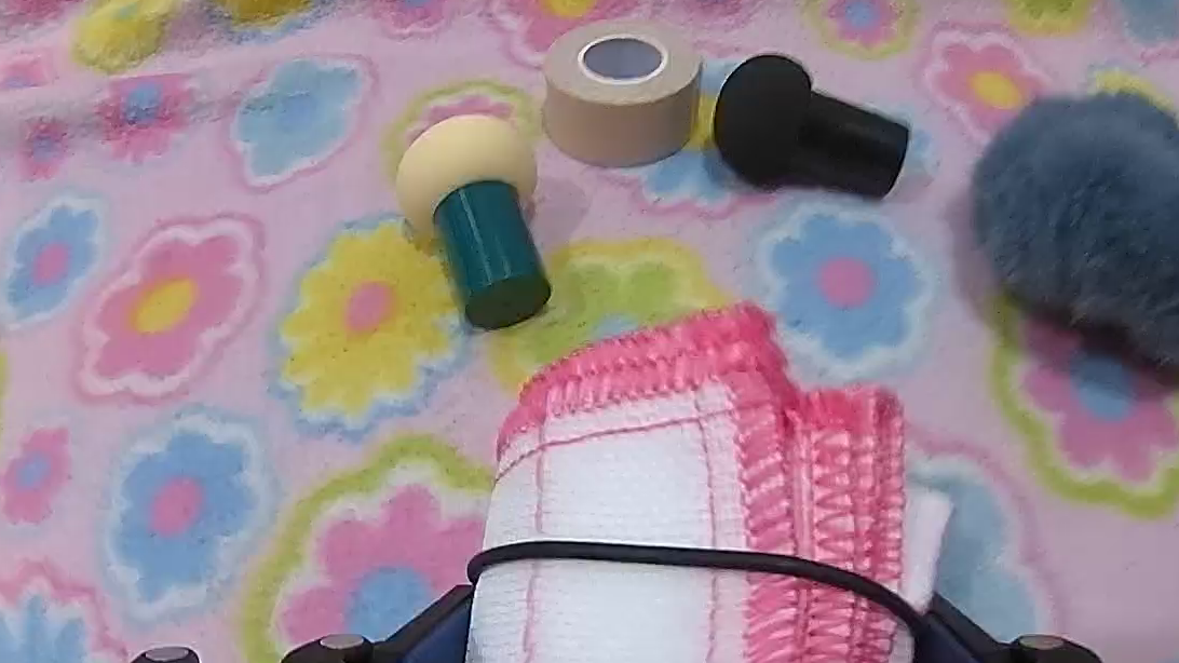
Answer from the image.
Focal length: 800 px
Which edge of the image, right or left, should be trimmed inward to remove the beige tape roll at pixel (621, 98) while keeping the fluffy blue-grey puff at pixel (1128, 233)?
Answer: Left.
In a swap of the beige tape roll at pixel (621, 98) and the black sponge applicator at pixel (804, 125), is the black sponge applicator at pixel (804, 125)'s trip across the image toward the right or left?
Answer: Left.
To swap the cream-headed green applicator at pixel (475, 217) and the black sponge applicator at pixel (804, 125), which way should someone at the camera slide the black sponge applicator at pixel (804, 125), right or left?
Answer: Left.
The arm must reach the fluffy blue-grey puff at pixel (1128, 233), starting from the cream-headed green applicator at pixel (475, 217); which direction across the image is that, right or left?
Answer: Right.
